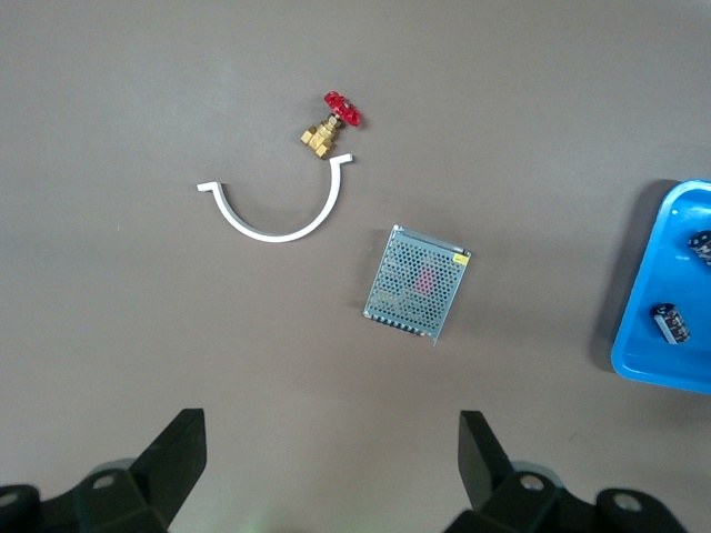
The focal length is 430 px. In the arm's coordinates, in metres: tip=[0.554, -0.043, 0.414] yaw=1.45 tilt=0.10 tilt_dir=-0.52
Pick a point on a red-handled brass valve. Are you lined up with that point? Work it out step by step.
Red-handled brass valve: pixel (319, 138)
Going straight down, the gripper lands at: (363, 261)
Error right in the image ~ -0.049 m
Error up in the image ~ 0.157 m
Image right, in the arm's axes = (cos(yaw), sin(yaw)) = (cos(1.45), sin(1.45)) = (0.121, 0.993)
Image up, in the arm's axes = (-sin(yaw), cos(yaw)) = (-0.993, 0.121)
Move = error right * image right + error up * image up = -0.049 * (0.121, 0.993) + 0.157 * (-0.993, 0.121) = (-0.162, -0.030) m
New position = tip + move = (0.554, -0.043) + (-0.162, -0.030) = (0.392, -0.073) m
Distance to move = sqrt((-0.162)**2 + (-0.030)**2) = 0.165 m
Lined up (within 0.02 m)? 0.165 >= 0.02, so no
